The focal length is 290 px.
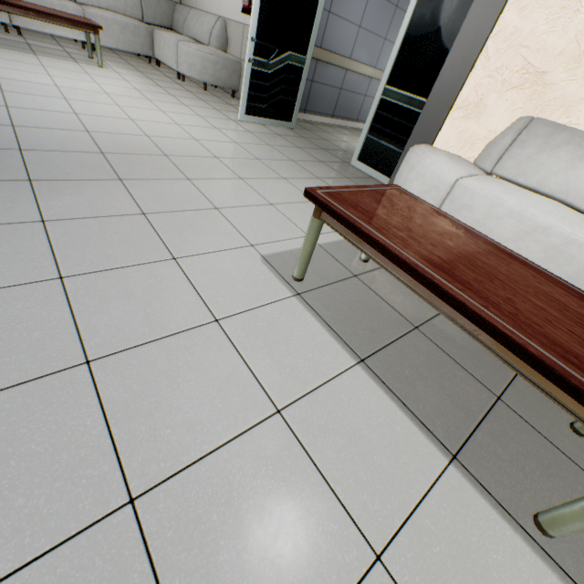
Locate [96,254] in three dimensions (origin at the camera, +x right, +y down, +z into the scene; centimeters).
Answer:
(-98, -19, 147)

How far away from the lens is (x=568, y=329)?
1013mm

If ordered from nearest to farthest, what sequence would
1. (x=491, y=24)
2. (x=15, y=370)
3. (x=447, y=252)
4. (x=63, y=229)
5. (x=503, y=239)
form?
(x=15, y=370), (x=447, y=252), (x=63, y=229), (x=503, y=239), (x=491, y=24)

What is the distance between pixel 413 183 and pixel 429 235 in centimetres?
156

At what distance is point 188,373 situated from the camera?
1.11 metres

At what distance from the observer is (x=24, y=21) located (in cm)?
486

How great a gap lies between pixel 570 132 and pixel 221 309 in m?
3.00

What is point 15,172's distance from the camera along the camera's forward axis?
1835 millimetres

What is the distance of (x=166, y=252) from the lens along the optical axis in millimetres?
1620

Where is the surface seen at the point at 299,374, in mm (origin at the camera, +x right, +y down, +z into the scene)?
(33, 350, 1236)

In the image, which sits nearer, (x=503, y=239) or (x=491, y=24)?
(x=503, y=239)

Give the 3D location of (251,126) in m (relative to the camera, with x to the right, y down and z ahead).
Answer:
(-0.60, -2.46, 4.33)

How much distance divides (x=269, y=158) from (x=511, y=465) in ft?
11.0

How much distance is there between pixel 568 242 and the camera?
1.90m

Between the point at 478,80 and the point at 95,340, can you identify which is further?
the point at 478,80

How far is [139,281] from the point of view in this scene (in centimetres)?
140

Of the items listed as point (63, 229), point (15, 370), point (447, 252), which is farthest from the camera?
point (63, 229)

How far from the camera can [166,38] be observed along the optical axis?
5516 millimetres

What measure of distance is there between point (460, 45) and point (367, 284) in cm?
274

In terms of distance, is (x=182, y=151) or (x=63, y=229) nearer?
(x=63, y=229)

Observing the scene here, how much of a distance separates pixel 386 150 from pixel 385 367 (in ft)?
10.8

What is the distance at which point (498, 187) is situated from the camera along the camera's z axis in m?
2.25

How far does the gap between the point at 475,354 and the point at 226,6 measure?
7108 mm
